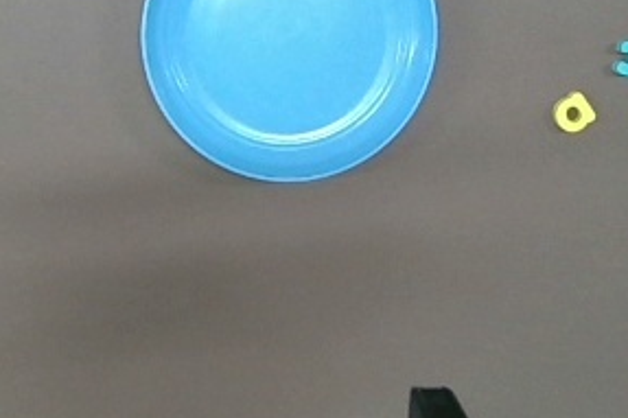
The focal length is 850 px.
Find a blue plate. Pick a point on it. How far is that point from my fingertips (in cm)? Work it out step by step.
Where the fingertips would meet: pixel (161, 406), depth ≈ 16.4 cm
Blue plate: pixel (287, 31), depth ≈ 58.5 cm
Ahead = object depth − fingertip depth = 58.5 − 16.4 = 42.1 cm
Right of the fingertips ≈ 6.0 cm
Down from the fingertips ≈ -10.0 cm
Total distance = √(ahead² + right² + down²) = √(42.1² + 6.0² + (-10.0)²) = 43.7 cm
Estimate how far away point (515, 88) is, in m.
0.597
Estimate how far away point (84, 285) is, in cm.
60.8
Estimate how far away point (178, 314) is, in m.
0.611
